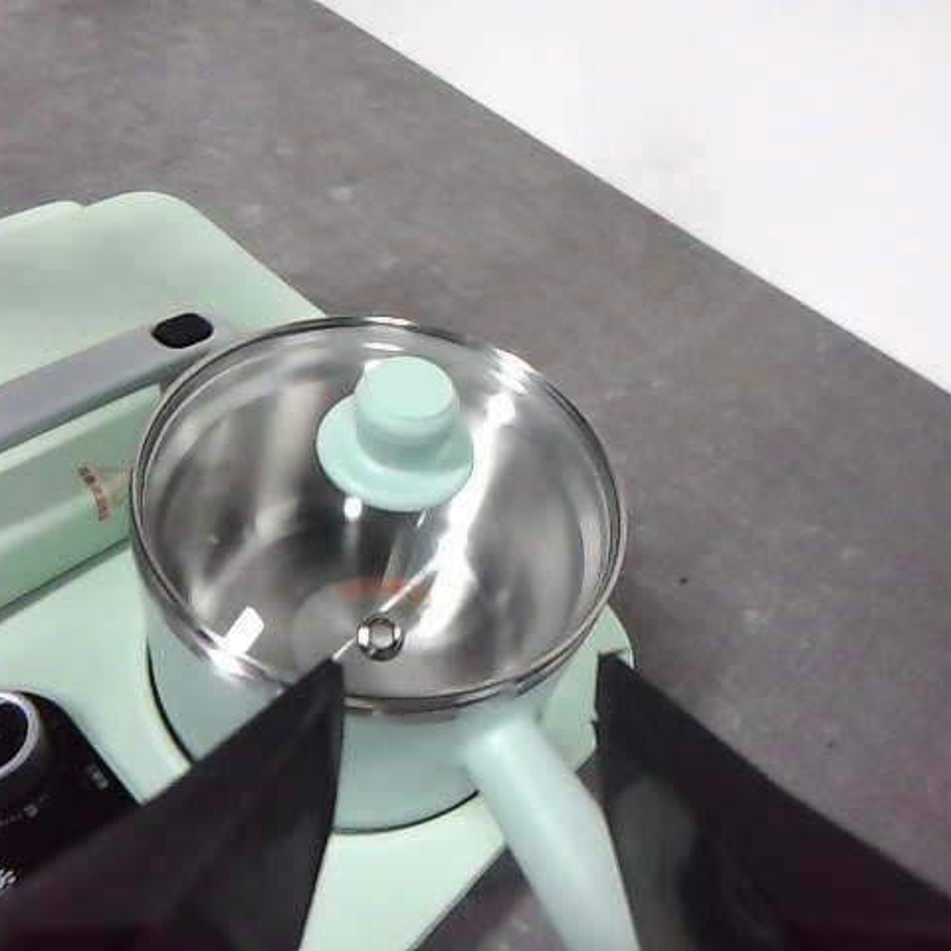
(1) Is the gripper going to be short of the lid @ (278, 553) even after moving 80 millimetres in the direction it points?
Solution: yes
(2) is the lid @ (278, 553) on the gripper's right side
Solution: no
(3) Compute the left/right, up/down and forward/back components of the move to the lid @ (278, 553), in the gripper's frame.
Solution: left by 70 millimetres, down by 74 millimetres, forward by 189 millimetres
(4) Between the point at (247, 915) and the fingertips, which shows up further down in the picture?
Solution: the point at (247, 915)
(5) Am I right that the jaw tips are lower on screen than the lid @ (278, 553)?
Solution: yes
